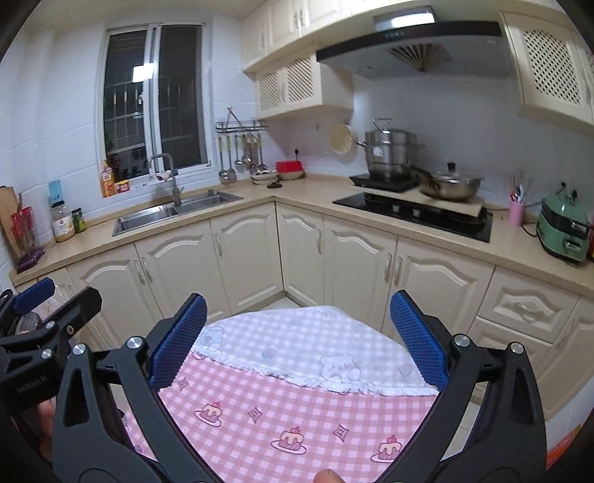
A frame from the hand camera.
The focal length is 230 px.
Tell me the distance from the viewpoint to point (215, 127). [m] 1.586m
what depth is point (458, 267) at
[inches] 25.7in
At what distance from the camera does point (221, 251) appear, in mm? 1245mm
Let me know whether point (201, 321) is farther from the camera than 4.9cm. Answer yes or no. yes
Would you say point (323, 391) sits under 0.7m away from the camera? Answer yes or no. yes
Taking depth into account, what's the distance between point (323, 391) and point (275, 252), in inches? 47.2in
